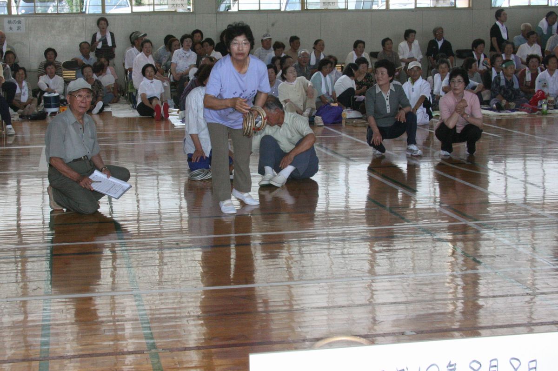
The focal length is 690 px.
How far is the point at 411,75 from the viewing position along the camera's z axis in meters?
9.41

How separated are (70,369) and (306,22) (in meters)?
12.6

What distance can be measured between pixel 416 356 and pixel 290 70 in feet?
28.0

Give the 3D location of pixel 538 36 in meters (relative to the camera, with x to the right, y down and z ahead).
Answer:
(5.20, -2.99, 13.77)

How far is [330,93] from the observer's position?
11.0 metres

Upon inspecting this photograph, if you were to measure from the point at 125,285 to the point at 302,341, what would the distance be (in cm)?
107

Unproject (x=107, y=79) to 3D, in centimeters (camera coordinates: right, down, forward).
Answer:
(-332, -204, 1325)

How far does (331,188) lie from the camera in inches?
216

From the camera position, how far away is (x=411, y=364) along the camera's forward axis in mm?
1488

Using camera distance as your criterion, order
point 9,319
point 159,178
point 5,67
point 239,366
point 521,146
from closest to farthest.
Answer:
point 239,366 → point 9,319 → point 159,178 → point 521,146 → point 5,67

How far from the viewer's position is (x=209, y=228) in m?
4.33

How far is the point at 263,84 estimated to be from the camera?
463 centimetres

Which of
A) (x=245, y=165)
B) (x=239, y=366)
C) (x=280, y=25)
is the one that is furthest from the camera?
(x=280, y=25)

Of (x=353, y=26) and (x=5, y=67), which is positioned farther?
(x=353, y=26)

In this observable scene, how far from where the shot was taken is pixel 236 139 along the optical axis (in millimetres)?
4723

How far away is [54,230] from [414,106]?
5.93 meters

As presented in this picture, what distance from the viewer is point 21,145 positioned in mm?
8047

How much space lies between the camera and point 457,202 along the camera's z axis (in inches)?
192

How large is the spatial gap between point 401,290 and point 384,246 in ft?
2.39

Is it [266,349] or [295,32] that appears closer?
[266,349]

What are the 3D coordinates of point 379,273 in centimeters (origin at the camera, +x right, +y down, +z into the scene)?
(49, 43, 336)

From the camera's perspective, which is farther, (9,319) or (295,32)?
(295,32)

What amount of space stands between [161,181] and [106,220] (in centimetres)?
130
